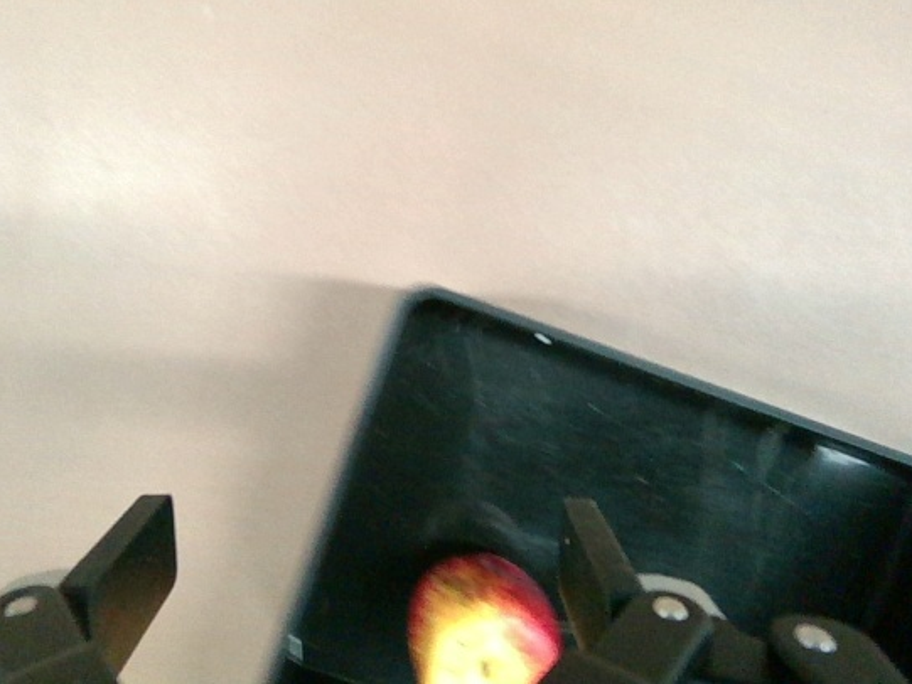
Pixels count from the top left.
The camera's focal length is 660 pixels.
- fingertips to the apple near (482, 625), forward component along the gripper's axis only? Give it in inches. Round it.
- 5 inches
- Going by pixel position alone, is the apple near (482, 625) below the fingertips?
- Yes
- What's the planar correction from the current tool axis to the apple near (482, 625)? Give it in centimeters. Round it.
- Right by 4 centimeters, then down by 10 centimeters
